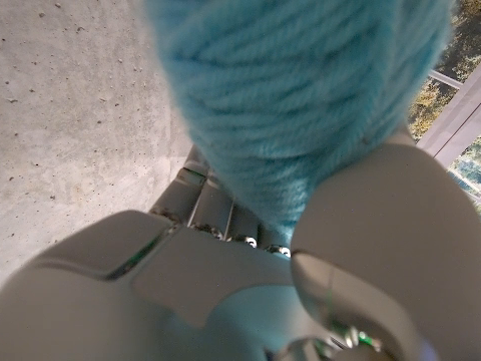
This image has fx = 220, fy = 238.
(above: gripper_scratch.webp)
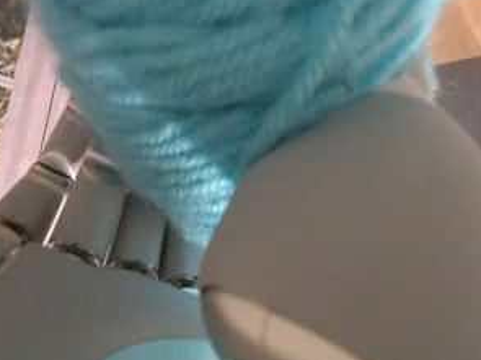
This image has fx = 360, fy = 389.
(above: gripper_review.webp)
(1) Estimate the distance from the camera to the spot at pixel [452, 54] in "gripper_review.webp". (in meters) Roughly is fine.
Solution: It's about 0.83 m away.
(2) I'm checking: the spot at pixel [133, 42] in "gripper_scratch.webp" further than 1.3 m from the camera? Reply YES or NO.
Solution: NO
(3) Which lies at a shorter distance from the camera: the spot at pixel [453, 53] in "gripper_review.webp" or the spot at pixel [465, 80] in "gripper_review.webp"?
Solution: the spot at pixel [453, 53] in "gripper_review.webp"
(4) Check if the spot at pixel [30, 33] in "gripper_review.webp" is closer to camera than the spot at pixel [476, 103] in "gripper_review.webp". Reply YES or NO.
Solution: YES
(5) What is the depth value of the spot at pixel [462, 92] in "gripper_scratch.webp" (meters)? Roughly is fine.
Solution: Estimated at 0.46 m.
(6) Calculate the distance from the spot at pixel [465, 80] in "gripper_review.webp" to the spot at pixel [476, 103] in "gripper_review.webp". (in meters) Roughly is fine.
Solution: Approximately 0.11 m.
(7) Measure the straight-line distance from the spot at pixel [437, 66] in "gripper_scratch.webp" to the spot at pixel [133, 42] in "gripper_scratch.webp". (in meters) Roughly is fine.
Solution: My estimate is 0.71 m.
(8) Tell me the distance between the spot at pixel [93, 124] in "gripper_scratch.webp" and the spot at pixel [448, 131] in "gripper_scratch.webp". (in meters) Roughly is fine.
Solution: Best guess: 0.87 m.
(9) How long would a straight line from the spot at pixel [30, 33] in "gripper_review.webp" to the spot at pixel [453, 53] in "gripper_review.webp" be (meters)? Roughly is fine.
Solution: It's about 0.80 m.
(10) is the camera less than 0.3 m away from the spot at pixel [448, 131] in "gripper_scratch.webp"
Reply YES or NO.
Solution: NO
